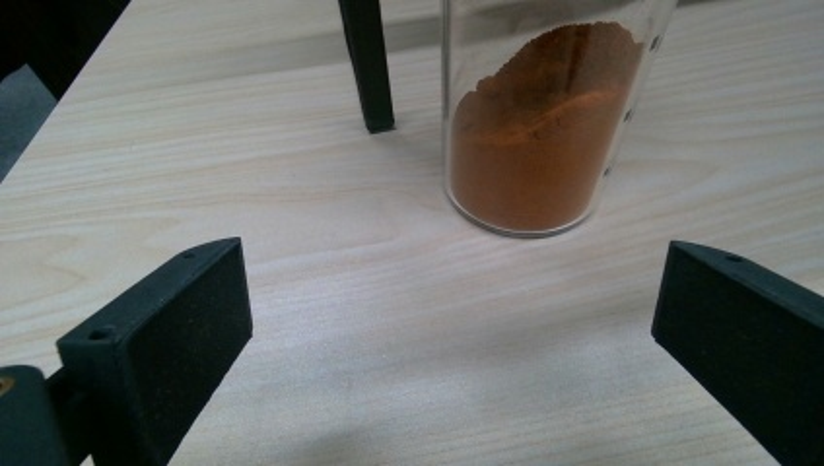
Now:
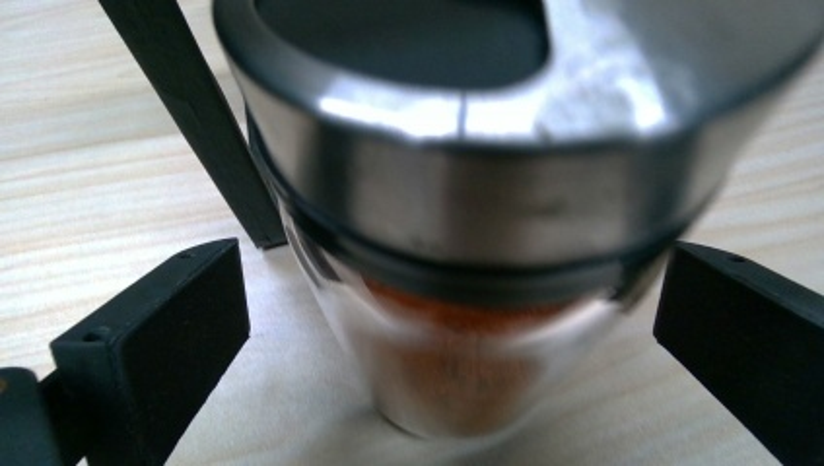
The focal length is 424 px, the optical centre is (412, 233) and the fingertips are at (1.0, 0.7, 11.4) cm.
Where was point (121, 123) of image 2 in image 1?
[253, 63]
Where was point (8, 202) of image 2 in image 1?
[172, 109]
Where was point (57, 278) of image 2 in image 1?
[211, 150]
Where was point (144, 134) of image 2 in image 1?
[272, 70]
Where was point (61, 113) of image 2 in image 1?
[206, 59]
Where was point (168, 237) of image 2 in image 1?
[296, 127]
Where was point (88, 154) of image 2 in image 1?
[230, 81]
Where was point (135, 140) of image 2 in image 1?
[265, 73]
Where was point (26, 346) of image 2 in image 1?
[180, 189]
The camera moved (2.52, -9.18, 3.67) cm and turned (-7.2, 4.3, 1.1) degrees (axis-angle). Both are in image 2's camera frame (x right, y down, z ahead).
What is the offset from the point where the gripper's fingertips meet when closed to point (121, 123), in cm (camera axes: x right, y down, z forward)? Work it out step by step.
Same point in image 1: (253, 63)
Lens distortion: small
Without the rotation = (253, 63) rotated by (7.2, -4.3, -1.1) degrees = (200, -6)
Parallax in y = -6 - 123 = -129 px
Pixels from centre = -6 - 233 = -239 px
Depth = (focal length * move down - pixels from centre * move ahead) / parallax = (424 * (-9.18) - (-239) * 3.67) / (-129) = (-3892.32 - (-877.13)) / (-129) = -3015.19 / (-129) = 23.4 cm
Right of the camera ≈ -16.3 cm
Down from the camera ≈ -6.1 cm
From the fingertips = (right, down, depth) - fingertips = (-16.3, -6.1, 23.4) - (1.0, 0.7, 11.4) = (-17.3, -6.8, 12.0) cm
Between the fingers? no
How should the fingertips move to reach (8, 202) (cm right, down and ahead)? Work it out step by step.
Same point in image 1: (172, 109)
Lens distortion: small
Without the rotation = (172, 109) rotated by (7.2, -4.3, -1.1) degrees = (112, 46)
Parallax in y = 46 - 202 = -156 px
Pixels from centre = 46 - 233 = -187 px
Depth = (focal length * move down - pixels from centre * move ahead) / parallax = (424 * (-9.18) - (-187) * 3.67) / (-156) = (-3892.32 - (-686.29)) / (-156) = -3206.03 / (-156) = 20.6 cm
Right of the camera ≈ -19.8 cm
Down from the camera ≈ -1.5 cm
From the fingertips = (right, down, depth) - fingertips = (-19.8, -1.5, 20.6) - (1.0, 0.7, 11.4) = (-20.8, -2.2, 9.2) cm
Between the fingers? no
